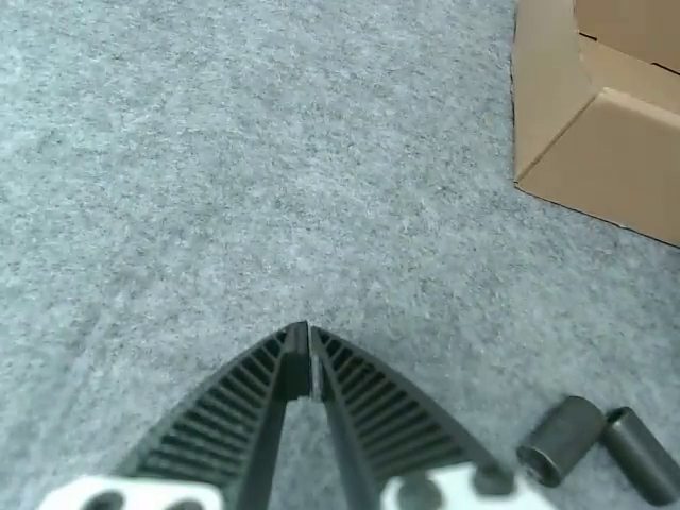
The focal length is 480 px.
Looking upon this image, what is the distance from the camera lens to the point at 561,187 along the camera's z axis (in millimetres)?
256

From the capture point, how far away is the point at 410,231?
22.9 centimetres

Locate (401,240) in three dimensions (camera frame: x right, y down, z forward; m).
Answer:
(0.029, -0.007, 0.224)

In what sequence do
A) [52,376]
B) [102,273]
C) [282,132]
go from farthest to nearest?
[282,132], [102,273], [52,376]

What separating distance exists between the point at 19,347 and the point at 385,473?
140 mm

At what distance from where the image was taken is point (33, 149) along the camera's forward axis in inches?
7.76

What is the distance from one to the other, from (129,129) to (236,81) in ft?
0.200

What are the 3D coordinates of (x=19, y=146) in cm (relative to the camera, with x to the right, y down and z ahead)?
(-13.1, -4.5, 19.6)

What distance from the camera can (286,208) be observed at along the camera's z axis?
21.6 cm

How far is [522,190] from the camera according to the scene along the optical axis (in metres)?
0.263

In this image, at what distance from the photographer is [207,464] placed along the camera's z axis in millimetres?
79

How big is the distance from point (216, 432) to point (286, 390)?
1.05 inches

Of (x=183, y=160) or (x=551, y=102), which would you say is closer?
(x=183, y=160)

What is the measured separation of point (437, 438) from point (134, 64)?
22.8 centimetres

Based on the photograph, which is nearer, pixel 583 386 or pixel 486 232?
pixel 583 386

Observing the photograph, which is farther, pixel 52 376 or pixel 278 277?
pixel 278 277

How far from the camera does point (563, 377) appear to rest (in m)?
0.211

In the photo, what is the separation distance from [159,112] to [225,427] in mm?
178

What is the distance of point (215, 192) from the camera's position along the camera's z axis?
8.24 inches

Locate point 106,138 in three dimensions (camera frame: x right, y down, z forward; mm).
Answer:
(-101, -51, 209)

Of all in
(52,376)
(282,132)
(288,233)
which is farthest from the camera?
(282,132)

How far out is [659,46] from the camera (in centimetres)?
36.7

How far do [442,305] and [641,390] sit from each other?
0.100 meters
